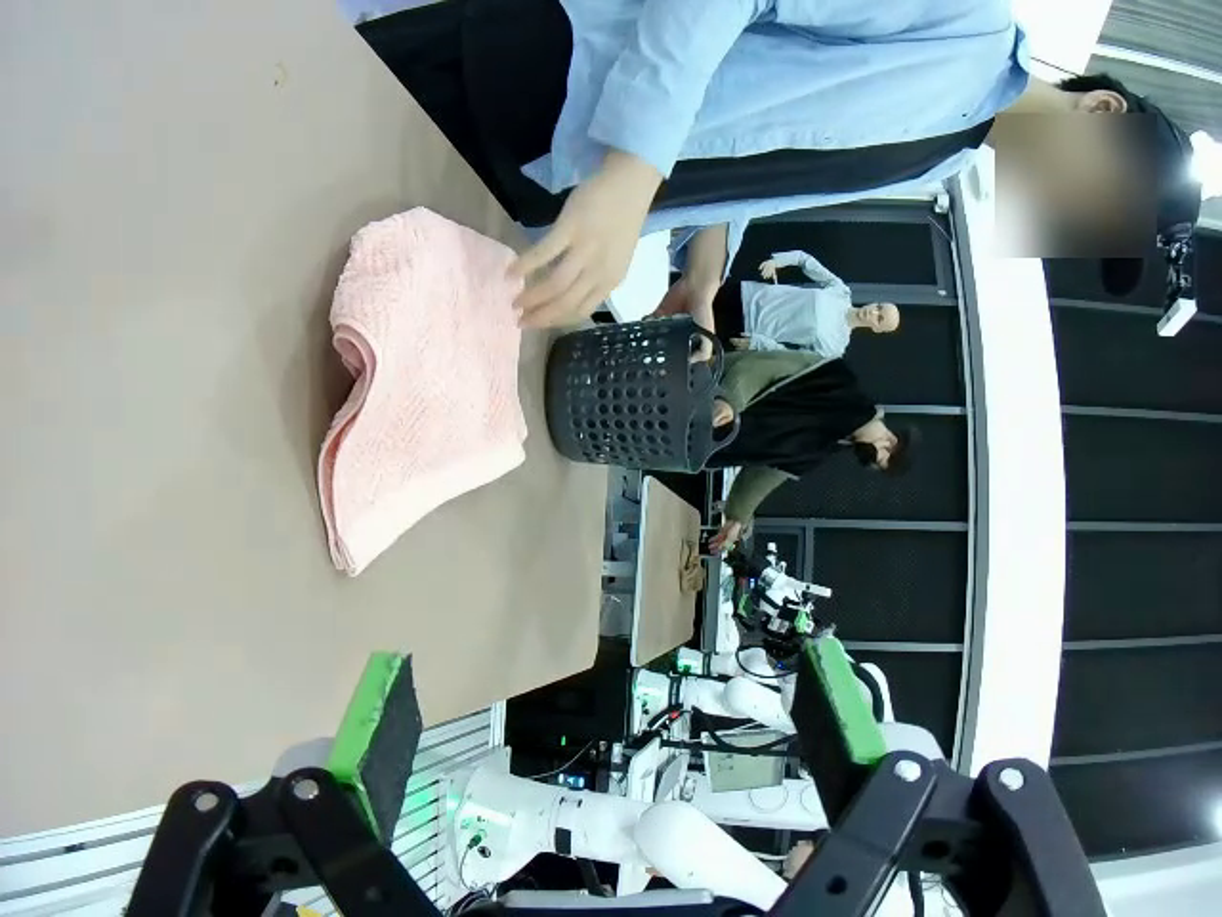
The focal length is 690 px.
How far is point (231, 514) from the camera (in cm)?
40.2
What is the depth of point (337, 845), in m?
0.087
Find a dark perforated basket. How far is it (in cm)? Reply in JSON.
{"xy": [631, 400], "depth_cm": 89.6}
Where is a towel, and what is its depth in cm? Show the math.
Pixel: (430, 425)
Endpoints: (422, 209), (422, 516)
Size in pixels = 516 - 209 = 307 px
Physical size: about 27.1 cm
Distance = focal length * physical size / size in pixels = 690 * 27.1 / 307 = 60.9 cm
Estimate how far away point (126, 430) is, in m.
0.318
